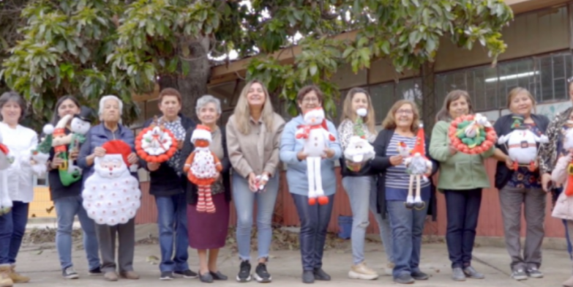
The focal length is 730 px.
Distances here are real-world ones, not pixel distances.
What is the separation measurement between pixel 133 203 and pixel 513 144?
348 centimetres

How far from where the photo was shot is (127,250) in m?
6.97

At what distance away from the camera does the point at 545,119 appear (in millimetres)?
6835

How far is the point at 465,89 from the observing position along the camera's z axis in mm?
11226

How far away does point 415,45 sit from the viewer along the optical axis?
325 inches

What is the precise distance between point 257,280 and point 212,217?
70 centimetres

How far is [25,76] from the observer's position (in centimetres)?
835

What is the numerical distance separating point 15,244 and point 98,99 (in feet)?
9.00

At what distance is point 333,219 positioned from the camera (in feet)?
40.8

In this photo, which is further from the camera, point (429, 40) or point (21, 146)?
point (429, 40)

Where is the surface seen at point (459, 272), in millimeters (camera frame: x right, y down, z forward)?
(1595, 1193, 6711)

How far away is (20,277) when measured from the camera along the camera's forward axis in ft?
21.9

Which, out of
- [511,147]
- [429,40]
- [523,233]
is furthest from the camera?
[523,233]

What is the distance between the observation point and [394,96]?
12.2 metres

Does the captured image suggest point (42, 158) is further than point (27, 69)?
No

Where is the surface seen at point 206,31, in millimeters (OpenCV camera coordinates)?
(-924, -1293, 8473)

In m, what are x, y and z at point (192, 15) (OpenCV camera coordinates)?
(-1.09, -1.47, 8.41)

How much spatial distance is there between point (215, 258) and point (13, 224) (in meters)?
1.86

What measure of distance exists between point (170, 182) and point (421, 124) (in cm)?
241

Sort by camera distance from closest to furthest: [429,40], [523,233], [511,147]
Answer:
1. [511,147]
2. [429,40]
3. [523,233]

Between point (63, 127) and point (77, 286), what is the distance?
1542 millimetres

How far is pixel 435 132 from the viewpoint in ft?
22.4
